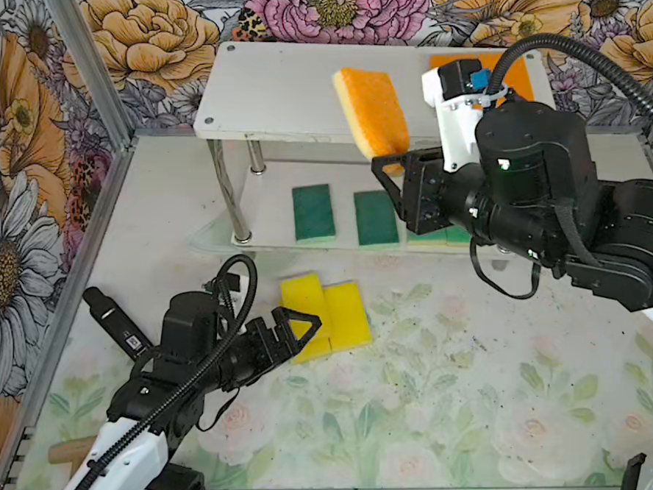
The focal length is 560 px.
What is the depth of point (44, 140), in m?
0.991
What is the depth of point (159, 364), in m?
0.637
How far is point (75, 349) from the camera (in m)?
0.921
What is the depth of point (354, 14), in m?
1.069
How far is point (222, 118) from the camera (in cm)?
77.4
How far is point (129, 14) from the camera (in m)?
1.067
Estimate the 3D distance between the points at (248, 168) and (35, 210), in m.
0.368
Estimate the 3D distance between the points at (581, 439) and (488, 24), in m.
0.740
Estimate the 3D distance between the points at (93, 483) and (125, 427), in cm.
5.9
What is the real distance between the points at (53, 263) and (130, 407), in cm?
54.5
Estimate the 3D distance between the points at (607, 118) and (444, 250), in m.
0.584
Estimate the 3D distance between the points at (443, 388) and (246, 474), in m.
0.318
